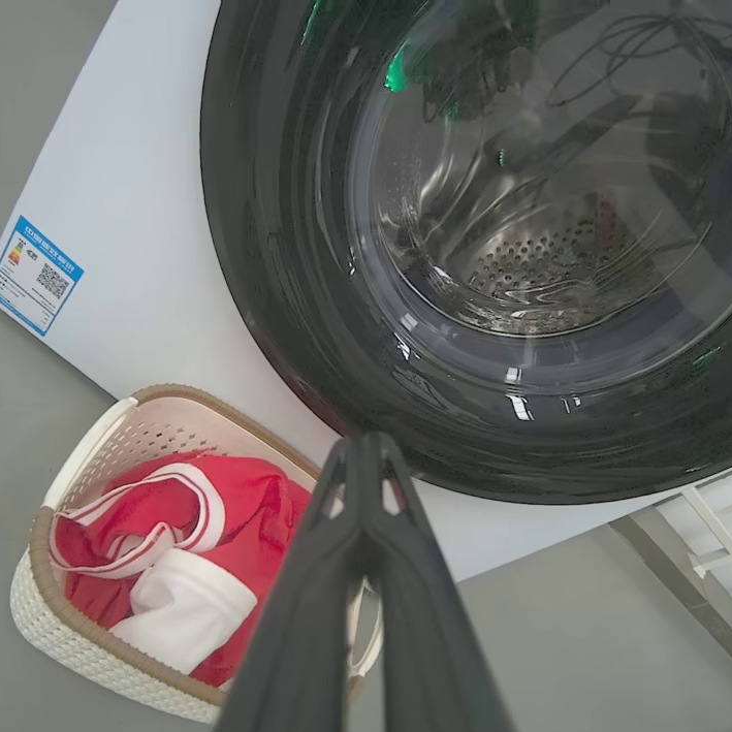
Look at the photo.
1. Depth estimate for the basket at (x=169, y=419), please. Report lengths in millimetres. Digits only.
427
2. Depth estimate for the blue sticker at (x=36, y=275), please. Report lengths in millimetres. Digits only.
423
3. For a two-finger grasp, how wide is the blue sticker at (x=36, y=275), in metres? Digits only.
0.063
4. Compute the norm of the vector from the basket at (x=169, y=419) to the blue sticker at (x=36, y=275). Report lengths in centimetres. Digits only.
16.9
